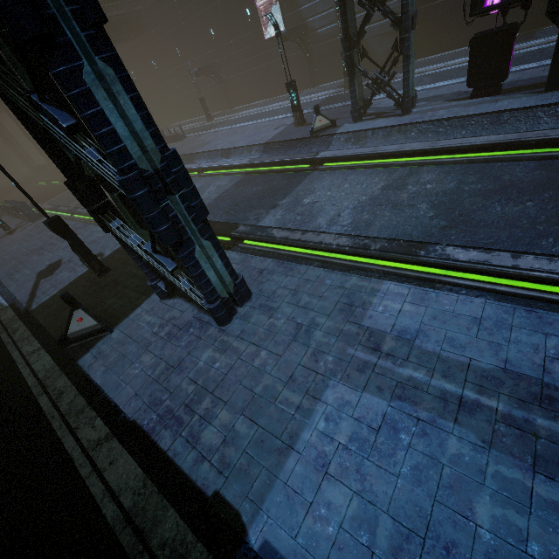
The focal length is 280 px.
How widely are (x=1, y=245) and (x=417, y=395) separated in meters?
26.4

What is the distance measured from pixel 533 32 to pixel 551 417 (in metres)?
25.4

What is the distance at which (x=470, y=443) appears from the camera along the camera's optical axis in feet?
11.8

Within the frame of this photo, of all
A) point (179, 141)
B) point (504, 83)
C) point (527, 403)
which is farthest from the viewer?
point (179, 141)

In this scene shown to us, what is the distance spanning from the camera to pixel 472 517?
3125 mm

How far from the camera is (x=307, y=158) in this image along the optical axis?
14.5m

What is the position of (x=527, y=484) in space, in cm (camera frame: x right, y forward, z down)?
(283, 318, 233)

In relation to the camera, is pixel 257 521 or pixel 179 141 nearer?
pixel 257 521

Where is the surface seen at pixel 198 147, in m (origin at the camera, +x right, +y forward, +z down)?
(-6.80, 23.53, -11.14)

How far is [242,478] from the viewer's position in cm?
412

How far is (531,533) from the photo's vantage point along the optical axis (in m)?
2.91

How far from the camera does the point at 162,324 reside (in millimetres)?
7395

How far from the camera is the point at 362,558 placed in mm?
3154

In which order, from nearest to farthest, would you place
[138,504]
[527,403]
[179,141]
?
[527,403] → [138,504] → [179,141]

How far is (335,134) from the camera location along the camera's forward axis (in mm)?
14961

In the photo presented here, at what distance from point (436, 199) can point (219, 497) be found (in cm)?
1023

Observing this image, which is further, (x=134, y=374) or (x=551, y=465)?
(x=134, y=374)

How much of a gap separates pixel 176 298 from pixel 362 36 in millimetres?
14930

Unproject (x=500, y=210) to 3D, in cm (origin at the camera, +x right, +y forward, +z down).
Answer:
(652, 823, -204)

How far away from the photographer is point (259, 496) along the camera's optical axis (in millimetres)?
3889

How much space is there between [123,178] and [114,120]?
79 centimetres

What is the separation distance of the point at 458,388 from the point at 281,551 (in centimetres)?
320

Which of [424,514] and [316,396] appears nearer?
[424,514]
